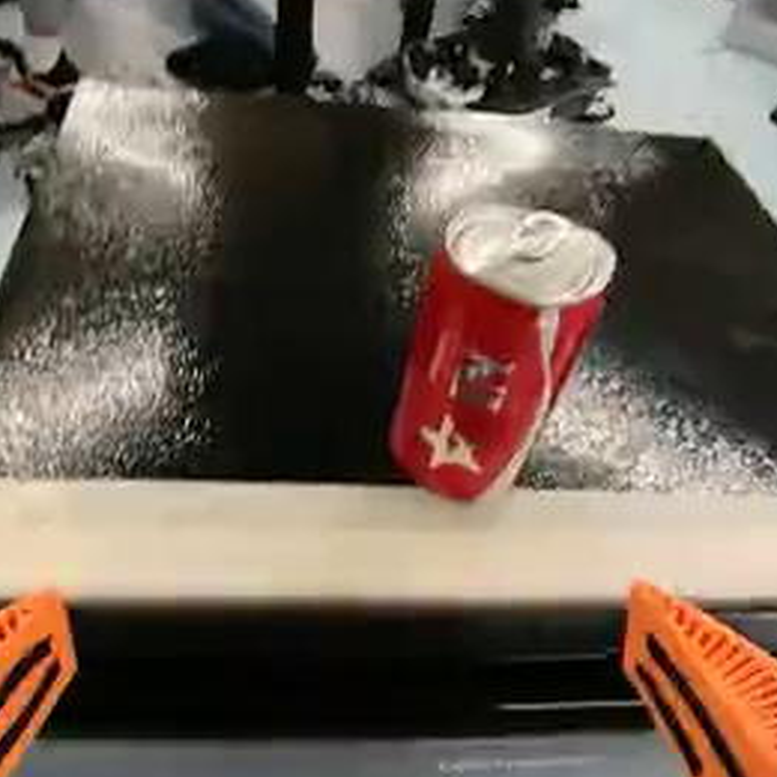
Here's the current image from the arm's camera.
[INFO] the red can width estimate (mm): 55
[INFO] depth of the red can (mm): 230
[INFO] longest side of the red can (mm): 110
